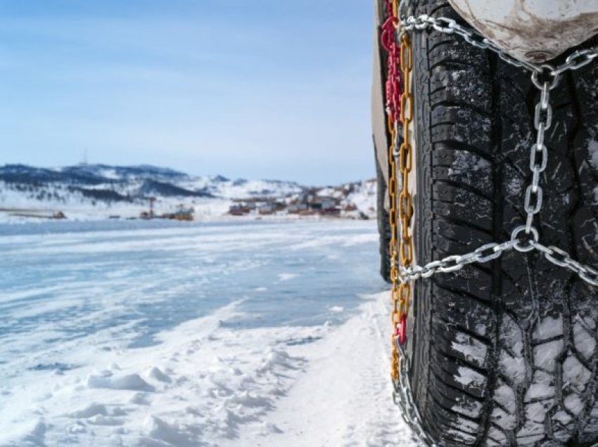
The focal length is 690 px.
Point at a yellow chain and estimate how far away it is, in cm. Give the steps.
Pixel: (404, 204)
Endpoints: (396, 379), (404, 33)
Apparent size = sqrt((404 - 396)^2 + (379 - 33)^2) = 346 px
Actual size ≈ 42.0 cm
Depth = focal length * actual size / apparent size = 690 * 42.0 / 346 = 83.8 cm
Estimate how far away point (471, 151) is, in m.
0.828
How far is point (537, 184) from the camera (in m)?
0.826
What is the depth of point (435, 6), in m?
0.830
